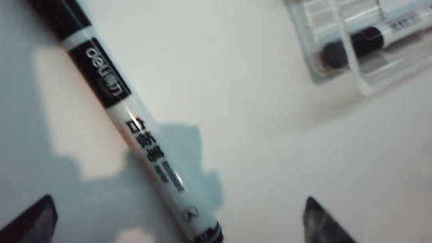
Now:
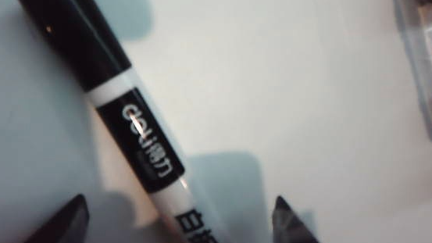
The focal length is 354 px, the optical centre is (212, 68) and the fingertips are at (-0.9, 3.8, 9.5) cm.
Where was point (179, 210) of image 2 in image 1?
[127, 118]
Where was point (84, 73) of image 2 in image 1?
[58, 28]
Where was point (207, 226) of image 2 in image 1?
[147, 129]
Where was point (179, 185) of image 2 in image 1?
[127, 102]
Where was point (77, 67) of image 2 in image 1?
[53, 24]
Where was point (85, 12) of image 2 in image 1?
out of view
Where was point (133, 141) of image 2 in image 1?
[94, 72]
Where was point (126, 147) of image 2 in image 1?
[89, 77]
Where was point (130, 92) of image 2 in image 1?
[90, 41]
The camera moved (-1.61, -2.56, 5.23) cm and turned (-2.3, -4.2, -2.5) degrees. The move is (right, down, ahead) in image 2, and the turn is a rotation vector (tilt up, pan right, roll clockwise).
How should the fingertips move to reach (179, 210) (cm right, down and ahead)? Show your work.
Same point in image 1: (127, 118)
Lens distortion: small
Corrected for the turn = (127, 118) rotated by (2.3, 4.2, 2.5) degrees = (153, 100)
Disparity in y = 100 - 210 = -110 px
Pixels from centre = 100 - 68 = 32 px
Depth = (focal length * move down - pixels from centre * move ahead) / disparity = (354 * (-2.56) - 32 * 5.23) / (-110) = (-906.24 - 167.36) / (-110) = -1073.6 / (-110) = 9.8 cm
Right of the camera = (x - centre x) * depth / focal length = (179 - 212) * 9.8 / 354 = -0.9 cm
Down from the camera = (y - centre y) * depth / focal length = (210 - 68) * 9.8 / 354 = 3.9 cm
From the fingertips = (right, down, depth) - fingertips = (-0.9, 3.9, 9.8) - (-0.9, 3.8, 9.5) = (0.0, 0.1, 0.3) cm
Would closing now pinch that exact spot? yes
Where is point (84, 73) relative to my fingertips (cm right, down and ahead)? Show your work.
Same point in image 1: (58, 28)
Lens distortion: small
Corrected for the turn = (58, 28) rotated by (2.3, 4.2, 2.5) degrees = (89, 9)
Disparity in y = 9 - 73 = -64 px
Pixels from centre = 9 - 68 = -59 px
Depth = (focal length * move down - pixels from centre * move ahead) / disparity = (354 * (-2.56) - (-59) * 5.23) / (-64) = (-906.24 - (-308.57)) / (-64) = -597.67 / (-64) = 9.3 cm
Right of the camera = (x - centre x) * depth / focal length = (84 - 212) * 9.3 / 354 = -3.4 cm
Down from the camera = (y - centre y) * depth / focal length = (73 - 68) * 9.3 / 354 = 0.1 cm
From the fingertips = (right, down, depth) - fingertips = (-3.4, 0.1, 9.3) - (-0.9, 3.8, 9.5) = (-2.5, -3.7, -0.2) cm
Would closing now pinch that exact spot? no
